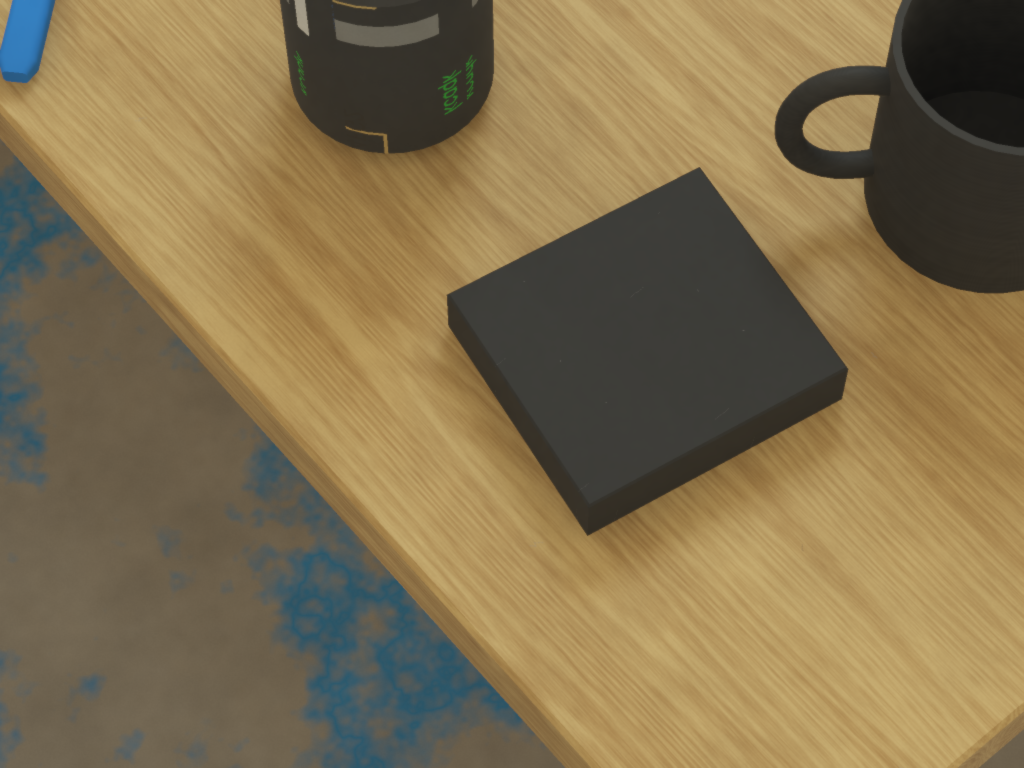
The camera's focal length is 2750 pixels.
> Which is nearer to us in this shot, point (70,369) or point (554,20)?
point (554,20)
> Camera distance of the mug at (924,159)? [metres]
0.932 metres
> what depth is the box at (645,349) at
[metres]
0.947 metres
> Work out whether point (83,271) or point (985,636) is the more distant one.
point (83,271)
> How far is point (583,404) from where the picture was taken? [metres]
0.937 metres
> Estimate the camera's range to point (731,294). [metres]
0.957 metres
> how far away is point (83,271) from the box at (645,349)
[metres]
0.839 metres
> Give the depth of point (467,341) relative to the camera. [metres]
0.963 metres
